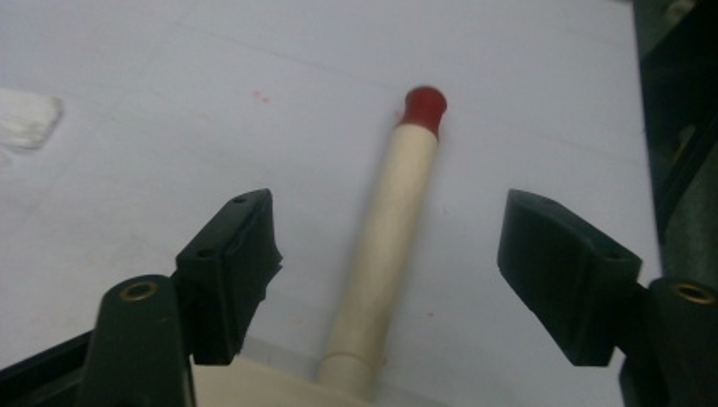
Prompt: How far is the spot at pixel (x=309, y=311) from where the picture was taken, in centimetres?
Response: Around 14.9 cm.

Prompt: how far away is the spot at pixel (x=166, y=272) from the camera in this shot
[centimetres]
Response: The spot at pixel (x=166, y=272) sits about 14.8 cm away.

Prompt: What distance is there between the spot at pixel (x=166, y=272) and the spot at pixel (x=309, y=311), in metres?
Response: Roughly 0.059 m in a straight line.

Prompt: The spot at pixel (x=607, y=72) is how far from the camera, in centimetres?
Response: The spot at pixel (x=607, y=72) sits about 24.2 cm away.

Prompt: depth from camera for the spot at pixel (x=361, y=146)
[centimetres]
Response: The camera is 18.8 cm from the spot at pixel (x=361, y=146).

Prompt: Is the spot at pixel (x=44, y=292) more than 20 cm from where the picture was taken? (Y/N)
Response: N

